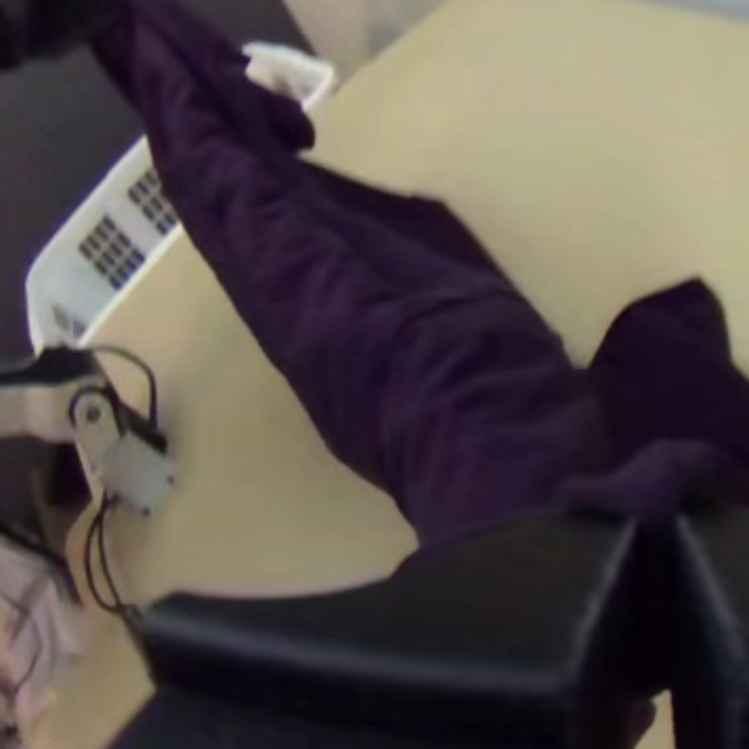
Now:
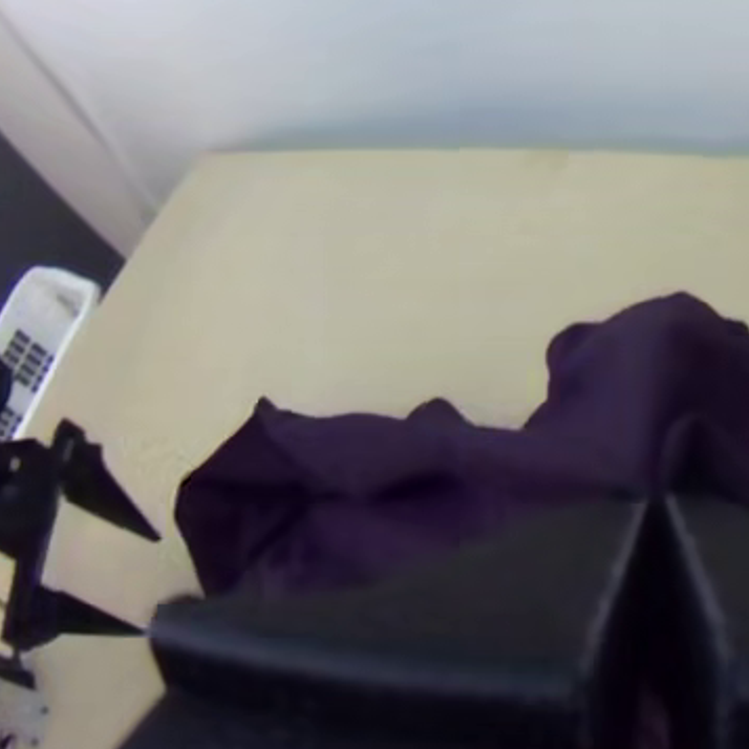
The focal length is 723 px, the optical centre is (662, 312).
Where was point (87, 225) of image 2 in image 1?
[295, 29]
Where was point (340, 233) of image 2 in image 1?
[652, 81]
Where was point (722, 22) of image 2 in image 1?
out of view
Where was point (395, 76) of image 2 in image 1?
out of view
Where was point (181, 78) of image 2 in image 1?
out of view
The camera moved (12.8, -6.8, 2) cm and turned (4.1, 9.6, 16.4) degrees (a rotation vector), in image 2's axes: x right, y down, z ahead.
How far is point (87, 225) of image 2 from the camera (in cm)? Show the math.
Match in image 1: (295, 29)
Lens distortion: too large to triangulate
Depth by eye: about 139.8 cm
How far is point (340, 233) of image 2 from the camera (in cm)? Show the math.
Match in image 1: (652, 81)
Lens distortion: too large to triangulate
Depth by eye: about 61.6 cm
